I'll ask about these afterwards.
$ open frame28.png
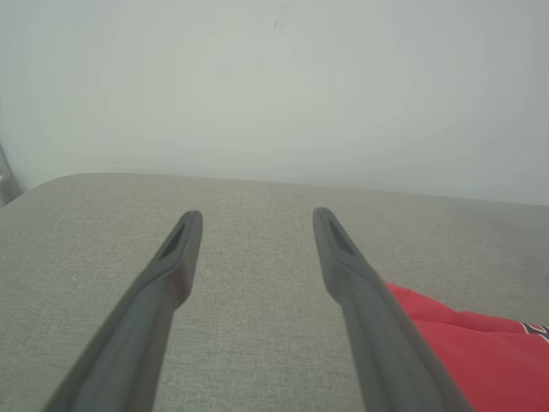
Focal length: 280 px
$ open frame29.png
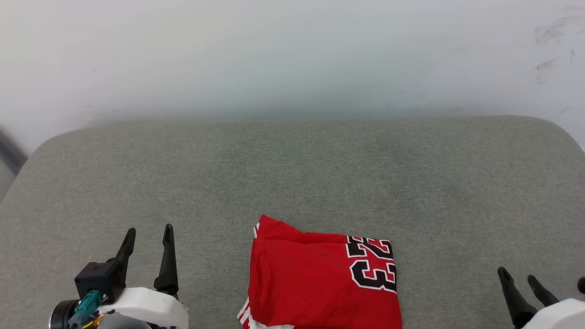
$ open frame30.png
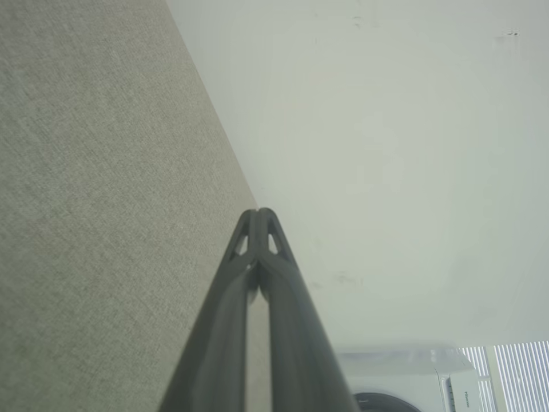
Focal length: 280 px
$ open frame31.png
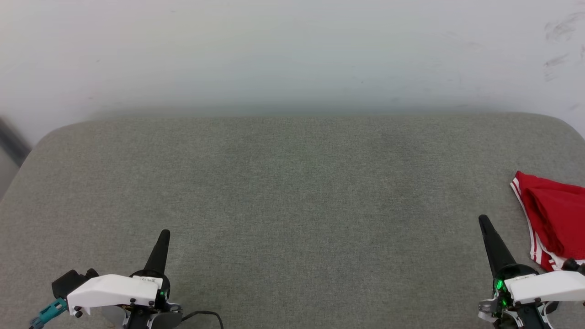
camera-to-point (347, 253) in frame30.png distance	888 millimeters.
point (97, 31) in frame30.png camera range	208 millimeters.
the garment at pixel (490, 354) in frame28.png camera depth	225 millimeters.
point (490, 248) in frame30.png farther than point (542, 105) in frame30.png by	265 millimeters.
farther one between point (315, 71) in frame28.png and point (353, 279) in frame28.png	Point (315, 71) in frame28.png.
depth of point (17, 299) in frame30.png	132 millimeters.
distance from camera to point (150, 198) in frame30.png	231 millimeters.
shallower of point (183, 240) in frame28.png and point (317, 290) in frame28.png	Point (183, 240) in frame28.png.
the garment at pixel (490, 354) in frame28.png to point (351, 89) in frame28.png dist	532 millimeters.
